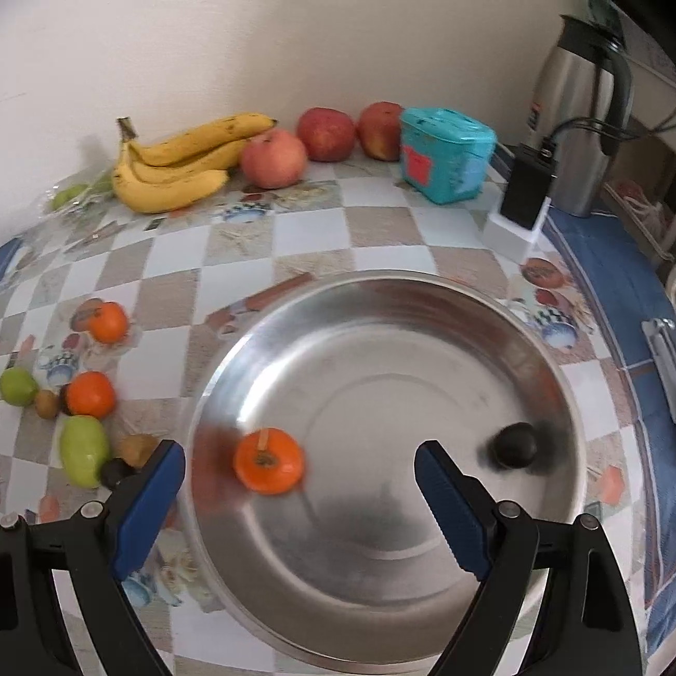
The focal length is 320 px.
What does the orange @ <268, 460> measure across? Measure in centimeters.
3.7
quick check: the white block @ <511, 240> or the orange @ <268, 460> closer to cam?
orange
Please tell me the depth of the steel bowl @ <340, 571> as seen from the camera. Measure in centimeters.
14.7
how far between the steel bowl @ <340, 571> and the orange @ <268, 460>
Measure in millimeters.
77
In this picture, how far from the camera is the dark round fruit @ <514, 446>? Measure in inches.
5.8
